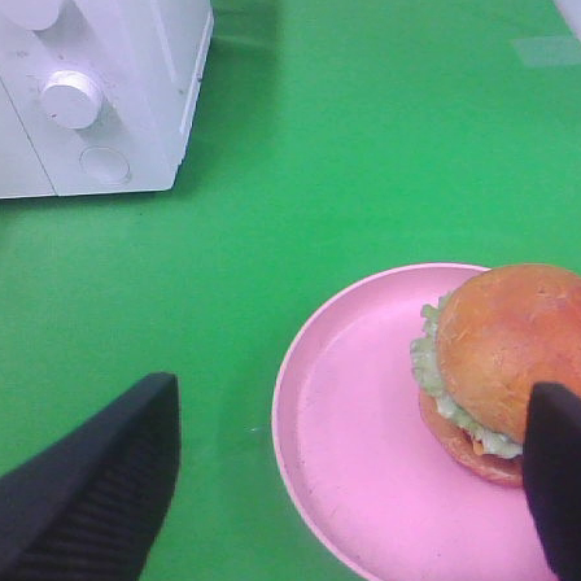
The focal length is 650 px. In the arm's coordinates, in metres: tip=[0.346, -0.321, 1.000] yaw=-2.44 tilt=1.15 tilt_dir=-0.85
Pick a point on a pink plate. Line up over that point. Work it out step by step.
Pink plate: pixel (346, 448)
Going straight down, the gripper lands: below the image
Offset right in the image ≈ -0.010 m
Offset up in the image ≈ 0.124 m
Image right, in the arm's axes = (cos(yaw), sin(yaw)) = (cos(-2.44), sin(-2.44)) = (-0.764, -0.645)
Image up, in the arm's axes = (-sin(yaw), cos(yaw)) = (0.645, -0.764)
Move = offset right × image right + offset up × image up = -0.010 × (-0.764, -0.645) + 0.124 × (0.645, -0.764) = (0.088, -0.088) m
Target = tip + move = (0.346, -0.321) + (0.088, -0.088) = (0.434, -0.409) m
Distance to move = √(0.088² + (-0.088)²) = 0.124 m
Already lined up (within 0.02 m)? 0.124 ≥ 0.02, so no
